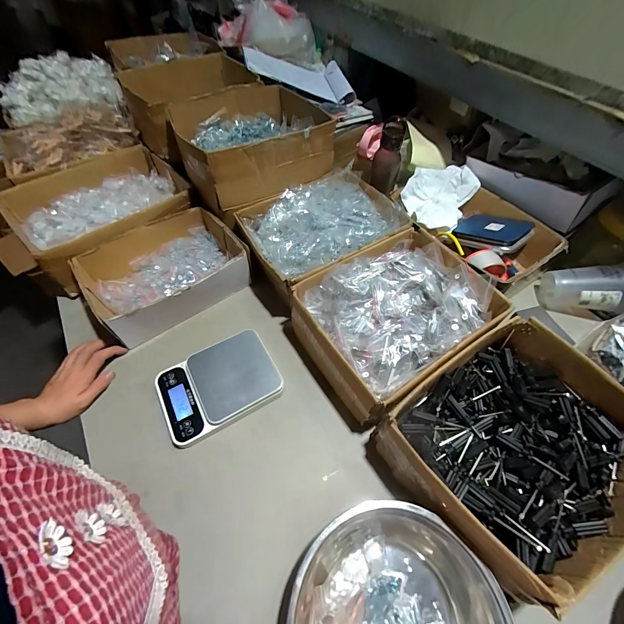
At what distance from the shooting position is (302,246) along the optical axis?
0.62 meters

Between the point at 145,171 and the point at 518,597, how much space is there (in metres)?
1.14

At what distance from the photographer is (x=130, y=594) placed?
0.676 ft

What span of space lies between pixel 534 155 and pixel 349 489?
805 mm

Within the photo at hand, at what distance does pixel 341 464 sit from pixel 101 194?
34.55 inches

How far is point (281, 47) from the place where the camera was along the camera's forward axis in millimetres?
904

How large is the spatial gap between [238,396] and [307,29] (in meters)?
1.08

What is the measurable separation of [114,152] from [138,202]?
16.8cm

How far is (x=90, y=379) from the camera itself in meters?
0.55

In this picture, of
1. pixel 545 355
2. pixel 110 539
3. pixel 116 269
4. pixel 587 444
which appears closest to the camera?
pixel 110 539

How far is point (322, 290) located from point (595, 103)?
1.846ft

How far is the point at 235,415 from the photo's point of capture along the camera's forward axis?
0.51 metres

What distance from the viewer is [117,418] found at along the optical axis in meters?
0.53

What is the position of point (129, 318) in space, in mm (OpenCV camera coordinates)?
(-329, 11, 541)

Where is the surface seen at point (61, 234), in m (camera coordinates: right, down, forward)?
(-0.618, -0.191, 0.741)

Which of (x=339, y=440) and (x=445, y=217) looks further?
(x=445, y=217)

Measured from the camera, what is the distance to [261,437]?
0.53 metres

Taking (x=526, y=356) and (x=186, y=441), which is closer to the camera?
(x=186, y=441)

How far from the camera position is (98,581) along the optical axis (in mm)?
188

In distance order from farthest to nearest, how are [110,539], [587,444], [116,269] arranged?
[116,269]
[587,444]
[110,539]

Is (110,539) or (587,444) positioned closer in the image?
(110,539)

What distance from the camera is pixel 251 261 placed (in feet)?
2.18

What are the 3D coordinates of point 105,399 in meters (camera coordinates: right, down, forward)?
(-0.368, 0.157, 0.536)
